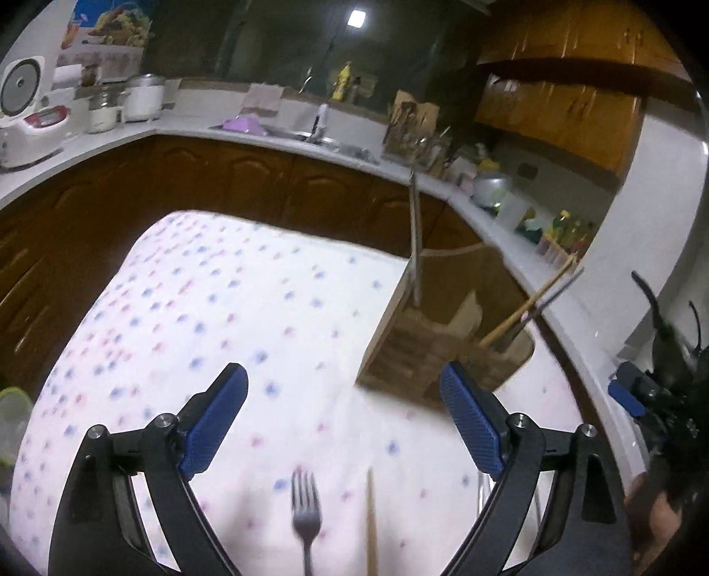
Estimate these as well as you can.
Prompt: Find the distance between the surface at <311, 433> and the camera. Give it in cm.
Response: 22.8 cm

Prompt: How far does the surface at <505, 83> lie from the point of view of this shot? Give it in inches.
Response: 41.5 in

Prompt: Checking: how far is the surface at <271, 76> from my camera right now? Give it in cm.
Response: 130.5 cm

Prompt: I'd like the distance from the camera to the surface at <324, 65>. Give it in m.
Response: 1.284 m

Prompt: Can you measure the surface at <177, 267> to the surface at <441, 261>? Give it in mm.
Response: 340 mm

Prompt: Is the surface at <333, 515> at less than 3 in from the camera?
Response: No

